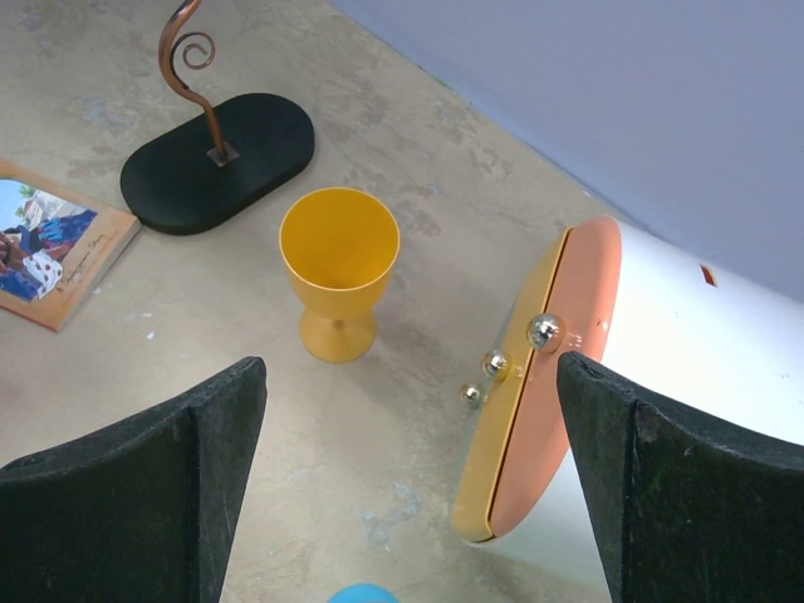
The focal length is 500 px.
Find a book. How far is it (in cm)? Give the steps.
Position in the image: (63, 239)
Edge pixels: (17, 314), (71, 191)
Span in pixels = sqrt((71 - 17)**2 + (314 - 191)**2) = 134 px
Physical span ~ 13.5 cm
Distance = focal length * physical span / span in pixels = 500 * 13.5 / 134 = 50.4 cm
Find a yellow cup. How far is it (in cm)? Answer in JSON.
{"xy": [339, 235], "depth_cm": 39.1}
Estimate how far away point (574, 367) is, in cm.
13.4
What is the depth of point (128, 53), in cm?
59.3
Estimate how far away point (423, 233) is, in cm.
55.1
